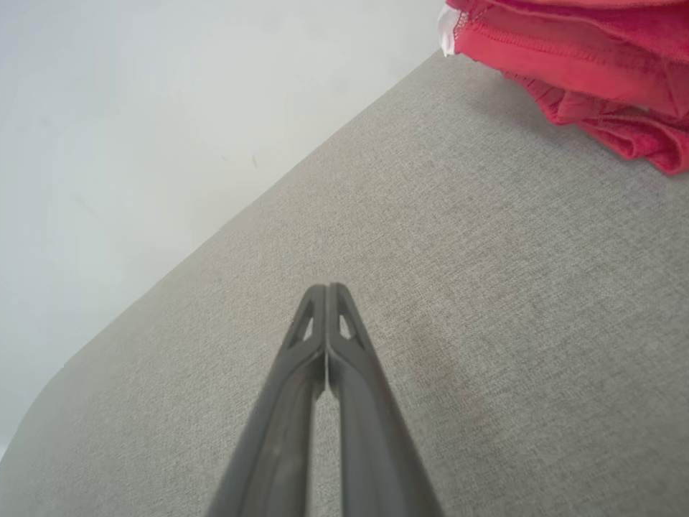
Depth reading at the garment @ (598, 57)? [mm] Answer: 145
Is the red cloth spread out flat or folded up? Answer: The red cloth is folded up in layers.
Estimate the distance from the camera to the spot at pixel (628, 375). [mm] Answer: 115
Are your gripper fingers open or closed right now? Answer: My gripper is closed, with its fingertips touching.
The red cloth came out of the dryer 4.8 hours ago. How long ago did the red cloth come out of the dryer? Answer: The red cloth came out of the dryer 4.8 hours ago.
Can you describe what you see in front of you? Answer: I see a wide grey surface with a woven, fabric-like texture and a pale, whitish area beyond its edge. A layered bundle of red cloth with a small white piece at its left end sits at the top right. My grey gripper fingers reach in from the bottom, with their tips together.
